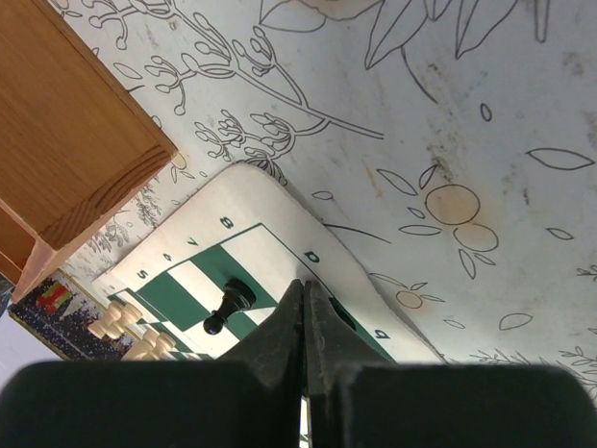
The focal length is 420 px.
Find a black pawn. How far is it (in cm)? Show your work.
Location: (227, 305)
Opposite edges: (217, 333), (245, 284)
Size in pixels = √((245 − 217)² + (333 − 284)²) = 56 px
Real size ≈ 2.4 cm
Distance = focal length × real size ÷ size in pixels = 420 × 2.4 ÷ 56 = 18.0 cm
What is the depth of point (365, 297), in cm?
13.5
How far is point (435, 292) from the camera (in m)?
0.12
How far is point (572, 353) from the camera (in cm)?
10.3
